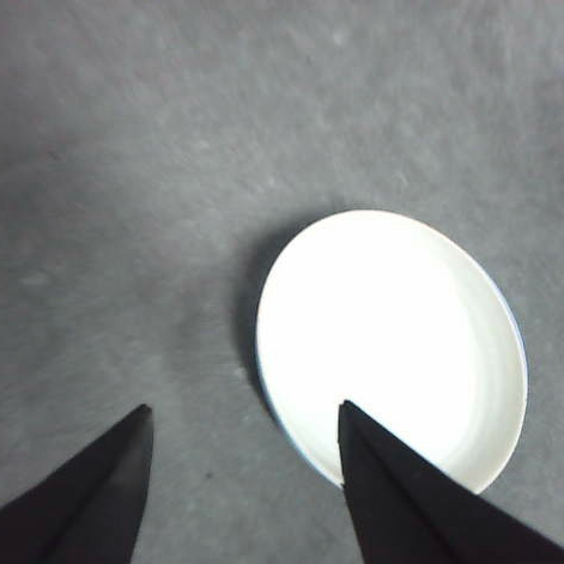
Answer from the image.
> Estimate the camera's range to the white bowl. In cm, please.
roughly 40.3 cm
